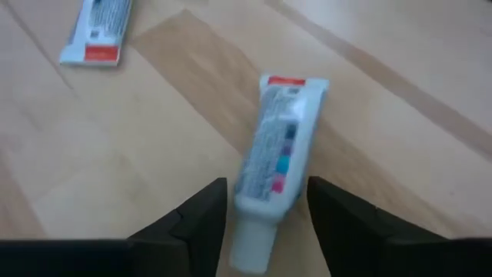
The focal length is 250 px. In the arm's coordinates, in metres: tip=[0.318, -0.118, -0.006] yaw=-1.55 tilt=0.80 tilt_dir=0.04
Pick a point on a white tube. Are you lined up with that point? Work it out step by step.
White tube: pixel (269, 185)
Where the gripper would land if it went straight down: (270, 184)
Gap right in the image ≈ -0.002 m
Gap up in the image ≈ -0.005 m
Image right, in the arm's axes = (cos(yaw), sin(yaw)) = (cos(-1.55), sin(-1.55)) = (0.021, -1.000)
Image up, in the arm's axes = (-sin(yaw), cos(yaw)) = (1.000, 0.021)
Move = gap right · image right + gap up · image up = -0.002 · (0.021, -1.000) + (-0.005) · (1.000, 0.021) = (-0.005, 0.002) m
Target = tip + move = (0.318, -0.118) + (-0.005, 0.002) = (0.313, -0.116) m
Length of the move = √((-0.005)² + 0.002²) = 0.005 m
Lined up (within 0.02 m)? 0.005 < 0.02, so yes
